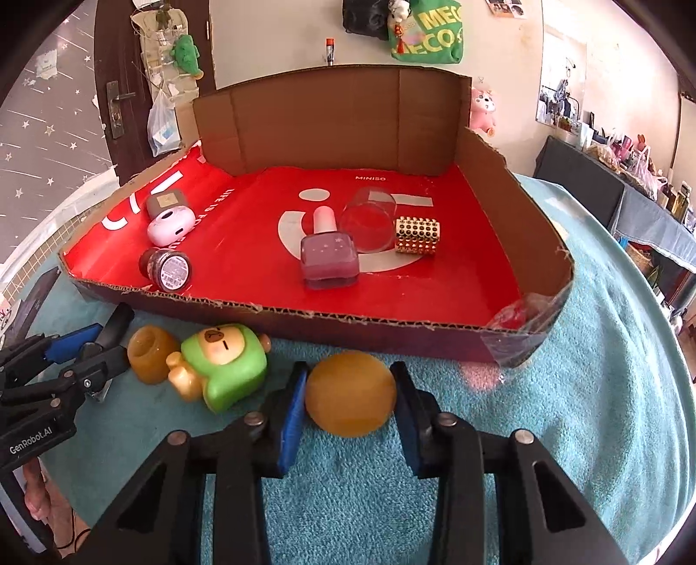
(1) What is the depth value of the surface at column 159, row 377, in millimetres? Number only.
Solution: 121
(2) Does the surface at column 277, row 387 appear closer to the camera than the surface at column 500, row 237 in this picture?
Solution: yes
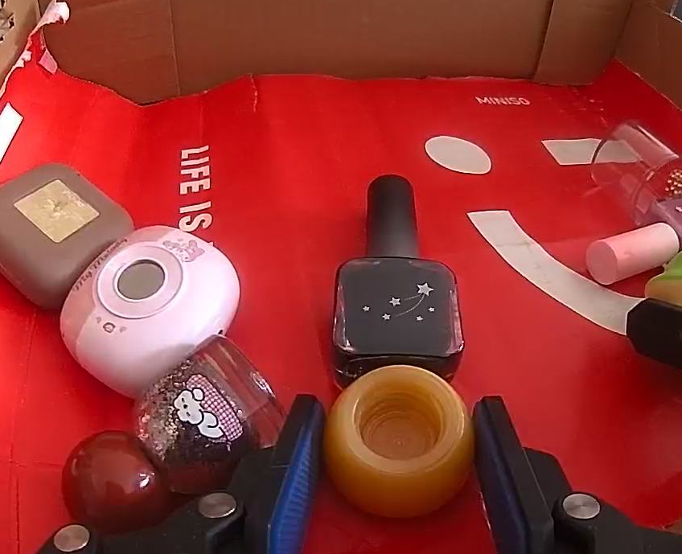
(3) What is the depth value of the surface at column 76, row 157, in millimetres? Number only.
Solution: 185
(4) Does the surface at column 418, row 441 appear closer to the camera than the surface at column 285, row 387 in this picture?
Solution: yes
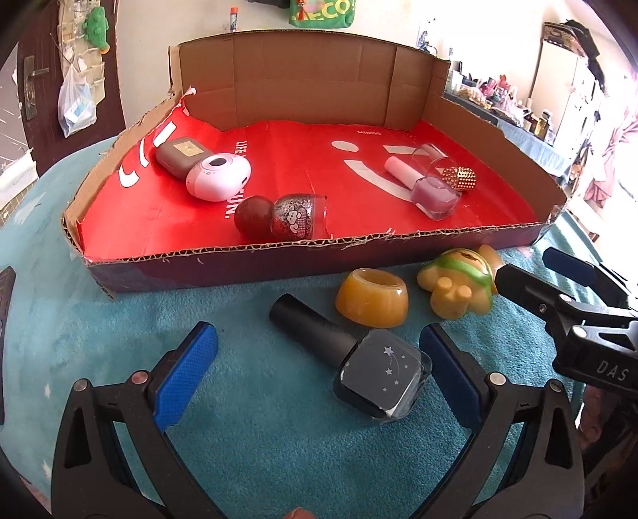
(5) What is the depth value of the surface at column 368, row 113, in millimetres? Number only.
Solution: 310
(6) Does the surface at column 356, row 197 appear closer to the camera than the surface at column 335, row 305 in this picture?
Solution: no
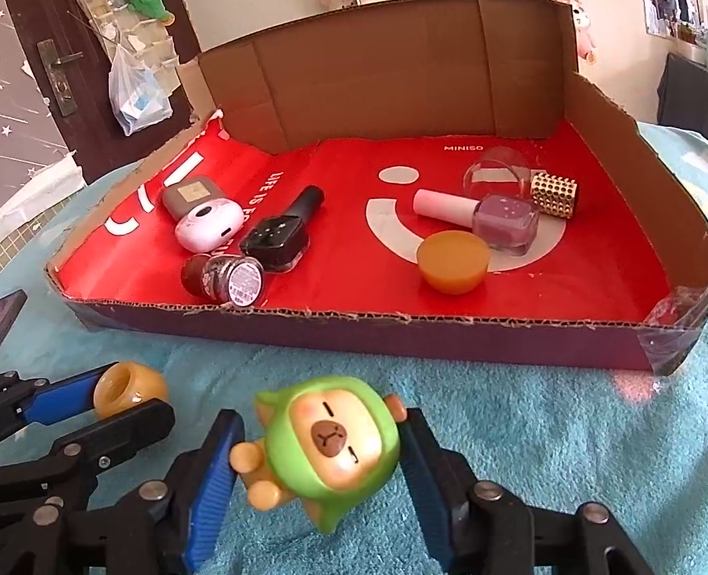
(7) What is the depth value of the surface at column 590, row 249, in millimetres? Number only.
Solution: 192
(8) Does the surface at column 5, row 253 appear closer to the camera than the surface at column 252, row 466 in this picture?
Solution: no
